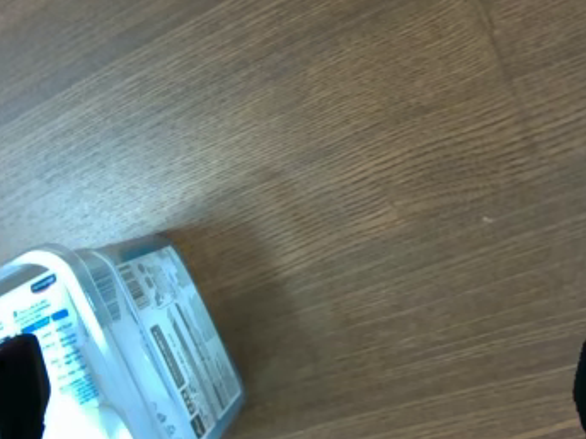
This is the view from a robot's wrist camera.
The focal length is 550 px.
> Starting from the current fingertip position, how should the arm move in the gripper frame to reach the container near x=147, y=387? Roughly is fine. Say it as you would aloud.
Left: eight centimetres, down: twelve centimetres, forward: ten centimetres.
